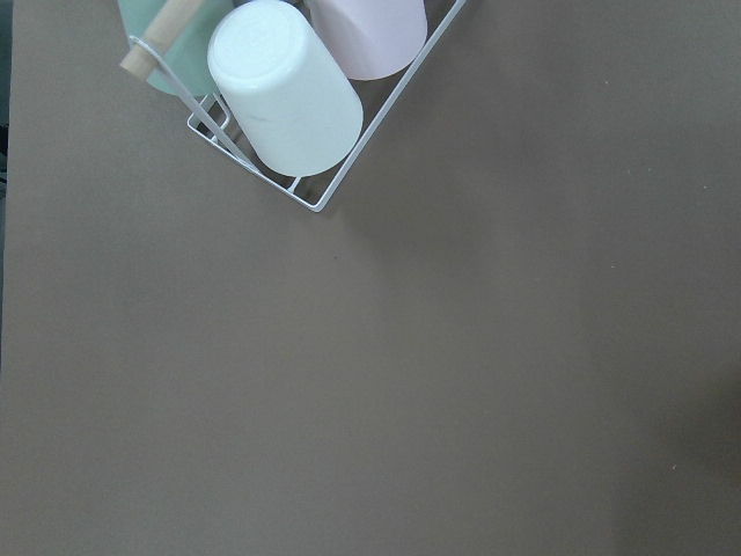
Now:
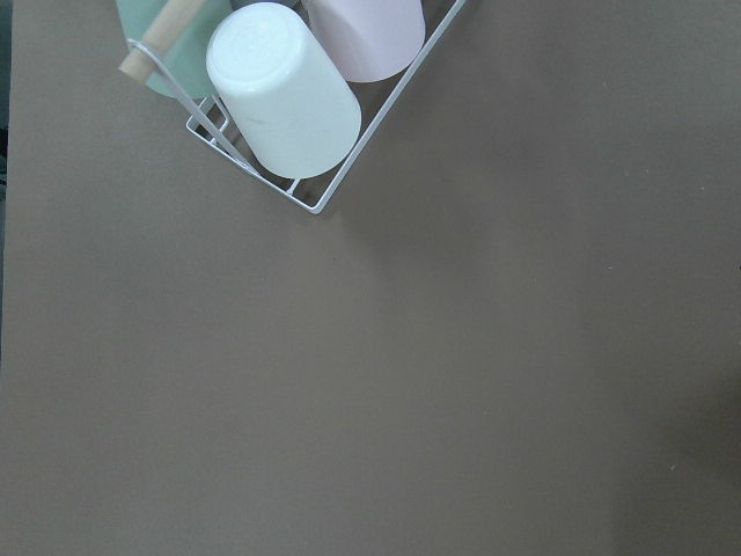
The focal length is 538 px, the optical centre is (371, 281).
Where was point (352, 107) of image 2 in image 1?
[354, 104]
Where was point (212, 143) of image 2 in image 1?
[213, 140]
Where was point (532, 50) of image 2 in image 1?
[533, 48]
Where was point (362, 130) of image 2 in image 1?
[364, 128]
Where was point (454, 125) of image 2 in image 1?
[455, 124]
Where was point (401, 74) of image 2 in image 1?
[402, 72]
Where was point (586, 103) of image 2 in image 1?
[588, 102]
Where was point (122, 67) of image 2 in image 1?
[123, 64]
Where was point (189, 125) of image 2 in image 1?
[190, 123]
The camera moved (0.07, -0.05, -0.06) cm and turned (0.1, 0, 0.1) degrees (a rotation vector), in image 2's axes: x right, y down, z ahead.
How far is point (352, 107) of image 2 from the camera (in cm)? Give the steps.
Match in image 1: (354, 104)
Lens distortion: small
Corrected for the turn = (354, 104) rotated by (-0.1, 0, -0.1) degrees = (354, 105)
Shift in x = 354 - 352 = 2 px, too small to triangulate
Estimated depth ≈ 33.4 cm
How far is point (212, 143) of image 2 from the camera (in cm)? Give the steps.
Match in image 1: (213, 140)
Lens distortion: small
Corrected for the turn = (213, 140) rotated by (-0.1, 0, -0.1) degrees = (213, 141)
Shift in y = 141 - 143 = -2 px, too small to triangulate
Estimated depth ≈ 43.8 cm
